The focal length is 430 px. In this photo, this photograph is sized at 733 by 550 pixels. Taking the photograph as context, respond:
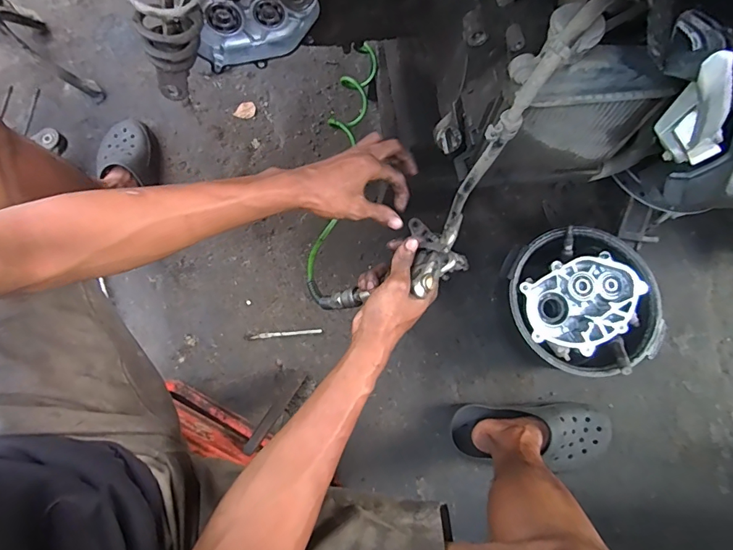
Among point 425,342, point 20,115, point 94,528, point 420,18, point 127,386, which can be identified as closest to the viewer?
point 94,528

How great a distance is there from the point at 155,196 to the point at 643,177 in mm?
654

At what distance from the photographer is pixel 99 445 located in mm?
407

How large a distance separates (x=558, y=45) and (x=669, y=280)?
72.3cm

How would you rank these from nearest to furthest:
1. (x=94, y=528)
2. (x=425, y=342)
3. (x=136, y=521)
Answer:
(x=94, y=528), (x=136, y=521), (x=425, y=342)

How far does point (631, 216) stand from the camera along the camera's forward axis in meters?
0.735

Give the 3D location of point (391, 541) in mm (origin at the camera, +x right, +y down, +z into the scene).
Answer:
(21, 229, 373)

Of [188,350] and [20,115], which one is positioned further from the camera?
[20,115]

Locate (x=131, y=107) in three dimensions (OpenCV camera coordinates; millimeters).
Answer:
(-524, -372, 955)

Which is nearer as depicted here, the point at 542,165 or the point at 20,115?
the point at 542,165

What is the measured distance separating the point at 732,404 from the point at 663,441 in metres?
0.151

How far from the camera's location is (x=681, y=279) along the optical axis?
0.862 m

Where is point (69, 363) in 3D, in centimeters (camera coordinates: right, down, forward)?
(-30.9, 9.1, 44.6)

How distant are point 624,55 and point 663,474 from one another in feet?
2.438

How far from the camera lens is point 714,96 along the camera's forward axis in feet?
0.910

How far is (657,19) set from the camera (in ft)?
0.890

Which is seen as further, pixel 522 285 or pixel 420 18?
pixel 522 285

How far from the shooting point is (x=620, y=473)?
30.38 inches

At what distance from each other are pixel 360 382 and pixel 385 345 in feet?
0.144

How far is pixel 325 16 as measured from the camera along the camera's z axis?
1.861ft

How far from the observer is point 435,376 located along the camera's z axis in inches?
31.87

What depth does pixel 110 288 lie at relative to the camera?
84.6 cm

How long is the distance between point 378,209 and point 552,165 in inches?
9.09
